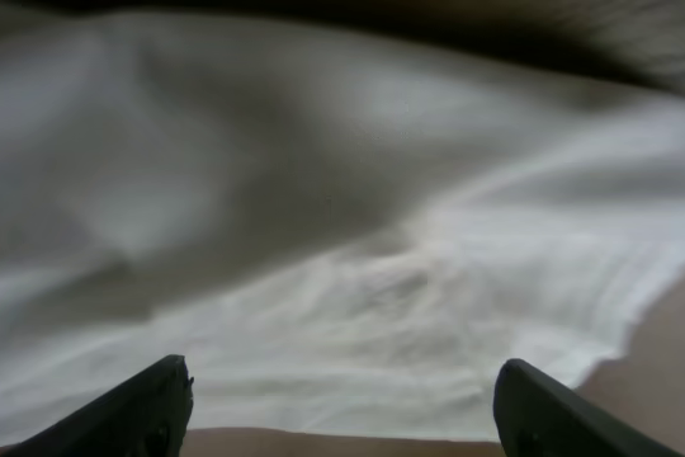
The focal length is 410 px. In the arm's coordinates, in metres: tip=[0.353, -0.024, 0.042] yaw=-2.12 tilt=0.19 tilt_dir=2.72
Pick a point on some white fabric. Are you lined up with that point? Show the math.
White fabric: pixel (350, 213)
Spot straight below the gripper: (339, 247)
Gap right in the image ≈ 0.003 m
Gap up in the image ≈ 0.012 m
Image right, in the arm's axes = (cos(yaw), sin(yaw)) = (cos(-2.12), sin(-2.12)) = (-0.522, -0.853)
Image up, in the arm's axes = (-sin(yaw), cos(yaw)) = (0.853, -0.522)
Move = gap right × image right + gap up × image up = 0.003 × (-0.522, -0.853) + 0.012 × (0.853, -0.522) = (0.009, -0.009) m
Goal = tip + move = (0.353, -0.024) + (0.009, -0.009) = (0.362, -0.033) m
Length of the move = √(0.009² + (-0.009)²) = 0.013 m
Lined up (within 0.02 m)? 0.013 < 0.02, so yes
